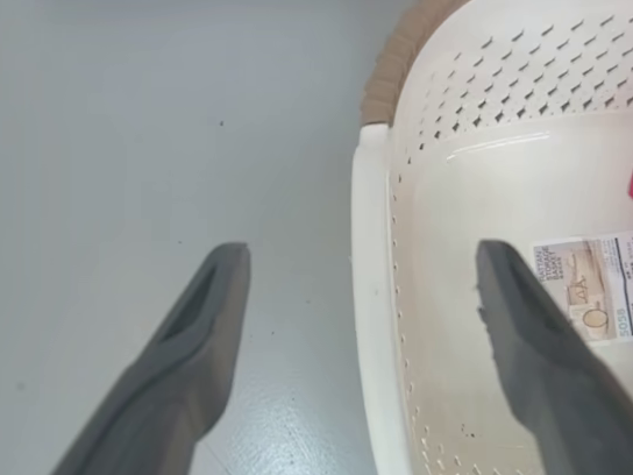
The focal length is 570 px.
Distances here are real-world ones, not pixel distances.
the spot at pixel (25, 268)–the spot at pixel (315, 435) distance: 0.18 m
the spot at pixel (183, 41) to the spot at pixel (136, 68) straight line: 0.03 m
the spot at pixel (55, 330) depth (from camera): 0.31 m
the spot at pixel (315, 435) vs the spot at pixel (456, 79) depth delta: 0.08 m
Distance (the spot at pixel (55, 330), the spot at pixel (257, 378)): 0.11 m
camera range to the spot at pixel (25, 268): 0.31 m
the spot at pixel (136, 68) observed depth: 0.31 m
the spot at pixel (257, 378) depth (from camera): 0.30 m
